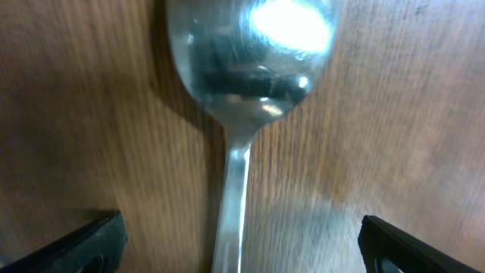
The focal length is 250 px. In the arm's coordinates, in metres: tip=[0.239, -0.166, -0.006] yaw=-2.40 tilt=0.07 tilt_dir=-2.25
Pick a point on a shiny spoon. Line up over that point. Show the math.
Shiny spoon: at (251, 45)
Spot straight below the gripper: (239, 216)
Offset right in the picture ≈ 0.003 m
Offset up in the picture ≈ 0.065 m
Picture right, in the arm's axes = (cos(yaw), sin(yaw)) = (cos(-2.40), sin(-2.40)) = (-0.737, -0.675)
Picture up, in the arm's axes = (-sin(yaw), cos(yaw)) = (0.675, -0.737)
Move = offset right × picture right + offset up × picture up = 0.003 × (-0.737, -0.675) + 0.065 × (0.675, -0.737) = (0.042, -0.050) m
New position = tip + move = (0.239, -0.166) + (0.042, -0.050) = (0.281, -0.216) m
Distance to move = √(0.042² + (-0.050)²) = 0.065 m
Lined up before moving (within 0.02 m)? 0.065 ≥ 0.02, so no
